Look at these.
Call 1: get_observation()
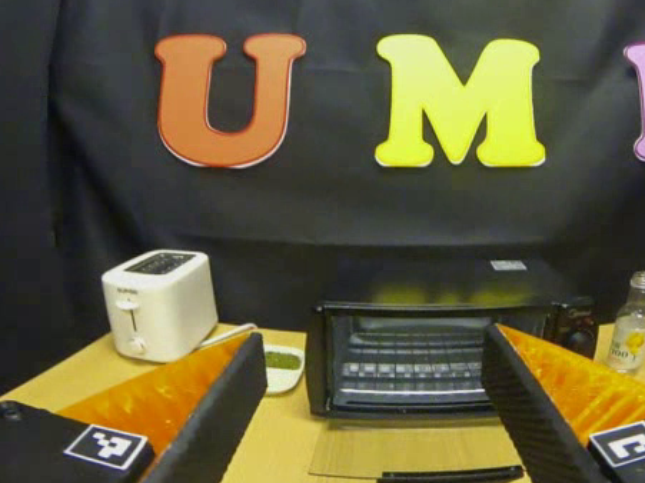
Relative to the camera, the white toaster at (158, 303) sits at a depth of 632 millimeters.
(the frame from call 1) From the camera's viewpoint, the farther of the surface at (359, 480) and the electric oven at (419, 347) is the electric oven at (419, 347).
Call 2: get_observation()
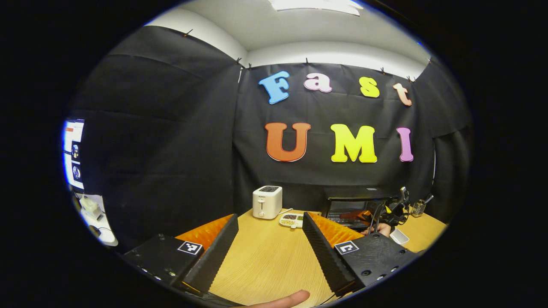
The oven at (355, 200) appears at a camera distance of 406 millimeters.
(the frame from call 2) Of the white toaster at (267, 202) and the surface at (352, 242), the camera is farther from the white toaster at (267, 202).
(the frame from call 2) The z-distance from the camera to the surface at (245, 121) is 928 millimeters.
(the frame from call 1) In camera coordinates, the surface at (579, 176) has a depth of 782 millimeters.
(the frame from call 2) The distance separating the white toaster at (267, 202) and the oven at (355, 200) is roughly 386 millimeters.
